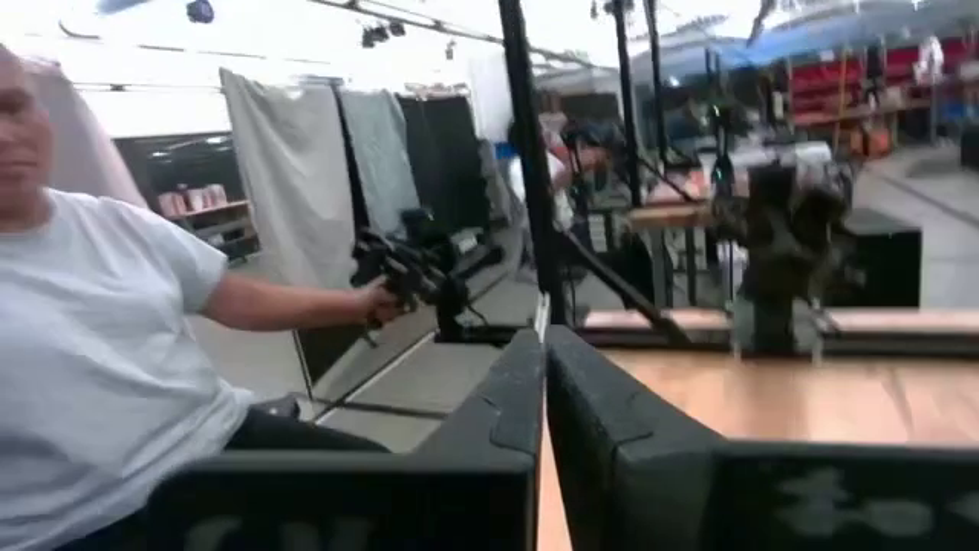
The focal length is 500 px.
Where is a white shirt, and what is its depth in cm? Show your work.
Pixel: (120, 407)
Opposite edges: (125, 204), (125, 515)
Size in pixels = 515 − 204 = 311 px
True size ≈ 48.2 cm
Depth = focal length × true size ÷ size in pixels = 500 × 48.2 ÷ 311 = 77.5 cm
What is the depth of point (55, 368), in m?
0.66
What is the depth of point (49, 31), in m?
3.04
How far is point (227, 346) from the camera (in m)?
2.96
